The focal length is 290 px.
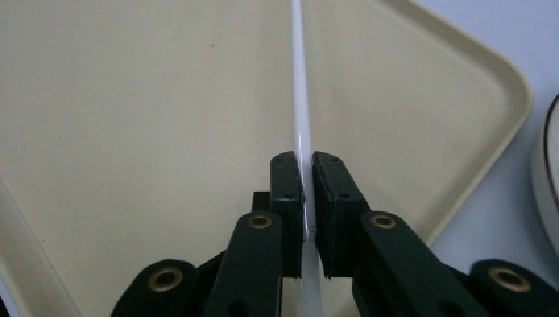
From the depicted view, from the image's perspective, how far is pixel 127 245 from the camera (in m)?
0.125

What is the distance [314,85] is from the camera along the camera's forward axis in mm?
170

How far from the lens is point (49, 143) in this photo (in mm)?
145

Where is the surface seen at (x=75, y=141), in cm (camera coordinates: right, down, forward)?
(-10.4, -0.8, 14.6)

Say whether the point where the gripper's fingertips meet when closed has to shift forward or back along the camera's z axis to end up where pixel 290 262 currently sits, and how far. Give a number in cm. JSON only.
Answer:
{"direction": "back", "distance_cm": 3.5}

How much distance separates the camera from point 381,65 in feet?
0.593

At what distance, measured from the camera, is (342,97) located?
0.167 meters

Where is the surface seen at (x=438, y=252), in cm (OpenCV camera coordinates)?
(7.4, 4.4, 13.3)

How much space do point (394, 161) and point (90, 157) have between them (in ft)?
0.508

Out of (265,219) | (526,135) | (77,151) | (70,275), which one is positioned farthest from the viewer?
(526,135)

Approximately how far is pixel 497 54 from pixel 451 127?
2.47 inches

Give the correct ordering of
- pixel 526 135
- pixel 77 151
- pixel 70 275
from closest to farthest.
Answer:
pixel 70 275
pixel 77 151
pixel 526 135

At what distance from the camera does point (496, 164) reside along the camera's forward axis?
15.6cm

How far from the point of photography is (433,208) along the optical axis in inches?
5.42

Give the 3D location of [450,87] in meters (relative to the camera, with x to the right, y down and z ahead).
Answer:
(0.105, -0.043, 0.175)

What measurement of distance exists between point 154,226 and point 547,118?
189mm

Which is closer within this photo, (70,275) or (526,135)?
(70,275)

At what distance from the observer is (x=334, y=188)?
0.079 metres

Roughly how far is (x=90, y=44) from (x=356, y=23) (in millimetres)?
174

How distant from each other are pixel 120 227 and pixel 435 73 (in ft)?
0.646

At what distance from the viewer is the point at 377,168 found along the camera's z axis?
14.7 cm

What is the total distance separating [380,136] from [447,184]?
1.61 inches

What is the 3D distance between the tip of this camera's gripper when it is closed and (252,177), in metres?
0.037

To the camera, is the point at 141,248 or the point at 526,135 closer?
the point at 141,248

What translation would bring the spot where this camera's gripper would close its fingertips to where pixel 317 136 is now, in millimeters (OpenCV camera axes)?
(12, -18, 42)

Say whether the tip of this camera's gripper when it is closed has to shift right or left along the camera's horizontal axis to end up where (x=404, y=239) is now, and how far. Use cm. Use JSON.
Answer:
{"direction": "right", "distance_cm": 1.9}

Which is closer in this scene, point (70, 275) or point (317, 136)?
point (70, 275)
